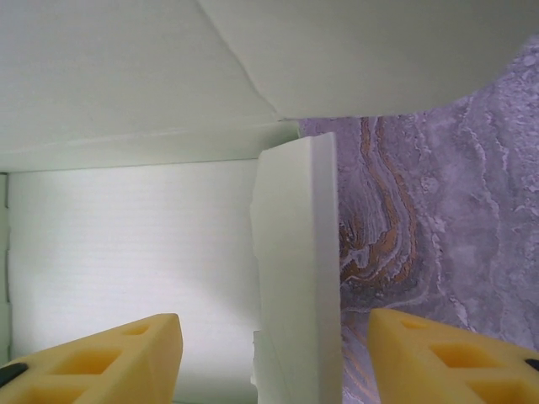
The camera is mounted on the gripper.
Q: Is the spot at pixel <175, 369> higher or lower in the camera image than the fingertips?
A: Lower
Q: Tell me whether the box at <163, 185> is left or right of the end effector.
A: Left
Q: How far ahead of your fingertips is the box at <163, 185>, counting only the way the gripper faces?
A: 6.4 cm
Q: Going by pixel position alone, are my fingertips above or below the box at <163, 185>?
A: Below
